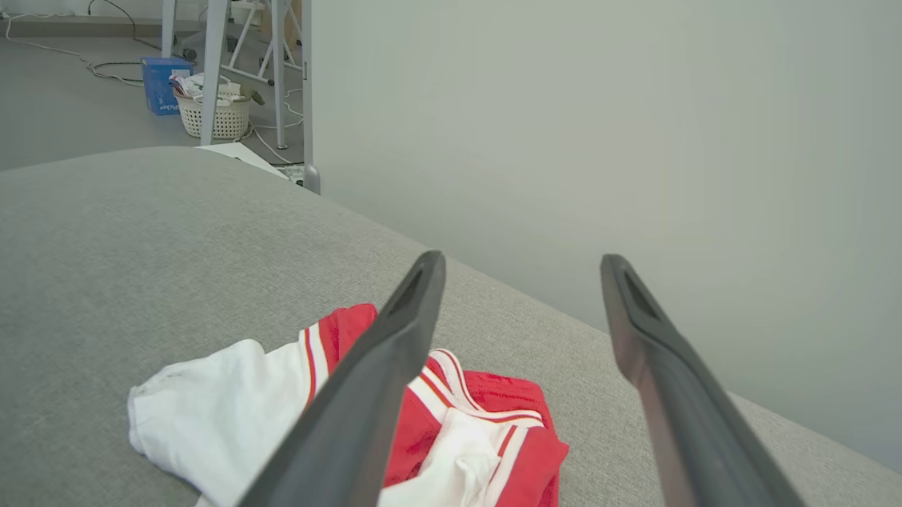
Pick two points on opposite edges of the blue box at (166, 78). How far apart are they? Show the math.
Actual size ~ 20.6 cm
Endpoints: (166, 58), (166, 114)
Size in the image = 114 - 58 = 56 px
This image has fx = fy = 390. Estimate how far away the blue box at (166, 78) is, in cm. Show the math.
Distance from the camera = focal length * actual size / size in the image = 390 * 20.6 / 56 = 143.5 cm
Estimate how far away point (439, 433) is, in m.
0.22
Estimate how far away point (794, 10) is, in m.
0.39
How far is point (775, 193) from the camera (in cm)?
45.1
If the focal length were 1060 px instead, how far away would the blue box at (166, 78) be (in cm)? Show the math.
Distance from the camera = focal length * actual size / size in the image = 1060 * 20.6 / 56 = 389.9 cm
